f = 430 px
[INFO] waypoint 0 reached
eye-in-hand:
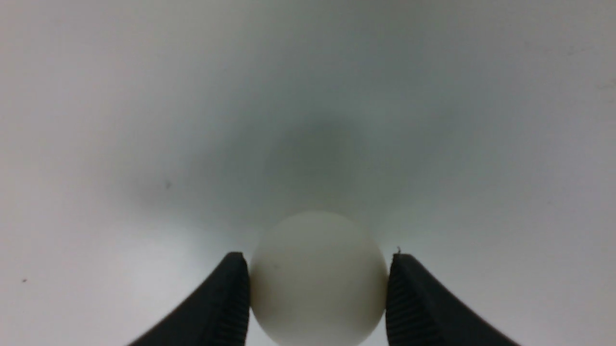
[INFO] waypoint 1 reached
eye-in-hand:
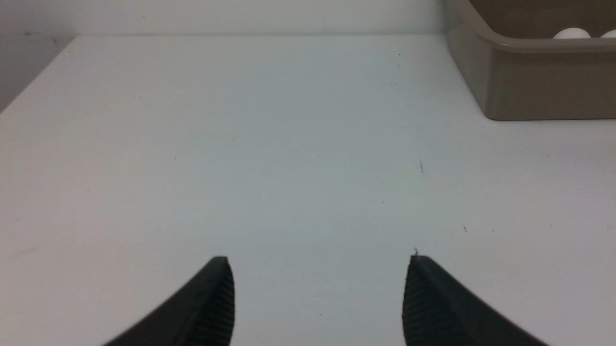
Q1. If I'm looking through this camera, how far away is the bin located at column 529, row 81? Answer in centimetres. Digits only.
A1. 36.2

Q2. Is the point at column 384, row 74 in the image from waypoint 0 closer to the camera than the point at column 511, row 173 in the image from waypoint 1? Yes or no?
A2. yes

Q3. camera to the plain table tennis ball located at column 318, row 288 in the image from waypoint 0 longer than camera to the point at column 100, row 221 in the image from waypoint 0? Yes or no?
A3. no

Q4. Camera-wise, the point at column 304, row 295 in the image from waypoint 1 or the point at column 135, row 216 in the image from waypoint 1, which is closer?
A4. point at column 304, row 295 in the image from waypoint 1

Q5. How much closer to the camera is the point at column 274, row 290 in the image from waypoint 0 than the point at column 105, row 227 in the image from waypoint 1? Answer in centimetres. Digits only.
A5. 19.7

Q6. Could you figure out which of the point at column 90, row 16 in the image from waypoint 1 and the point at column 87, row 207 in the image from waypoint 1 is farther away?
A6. point at column 90, row 16 in the image from waypoint 1

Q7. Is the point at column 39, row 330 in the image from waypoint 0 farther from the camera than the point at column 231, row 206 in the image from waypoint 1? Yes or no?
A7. no

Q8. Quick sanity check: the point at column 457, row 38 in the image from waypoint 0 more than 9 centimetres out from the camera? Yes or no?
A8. yes

